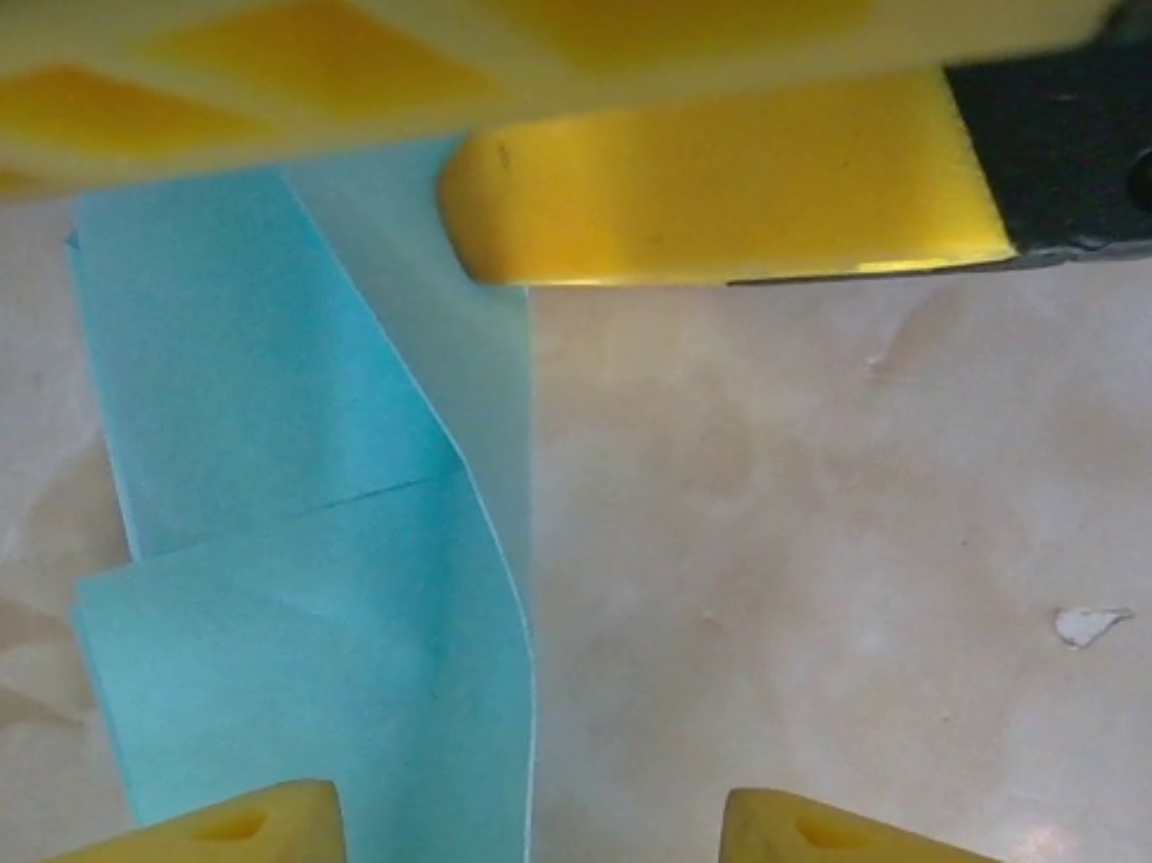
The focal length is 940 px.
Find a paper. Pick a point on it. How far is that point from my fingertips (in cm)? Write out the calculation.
Where the fingertips would meet: pixel (535, 829), depth ≈ 9.4 cm
Paper: pixel (309, 624), depth ≈ 11.5 cm
Forward = object depth − fingertip depth = 11.5 − 9.4 = 2.1 cm
Right of the fingertips ≈ -2.8 cm
Down from the fingertips ≈ -1.8 cm
Straight-line distance = √(forward² + right² + down²) = √(2.1² + (-2.8)² + (-1.8)²) = 3.9 cm
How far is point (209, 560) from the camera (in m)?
0.115
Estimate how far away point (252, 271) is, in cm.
12.2
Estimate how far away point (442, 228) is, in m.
0.118
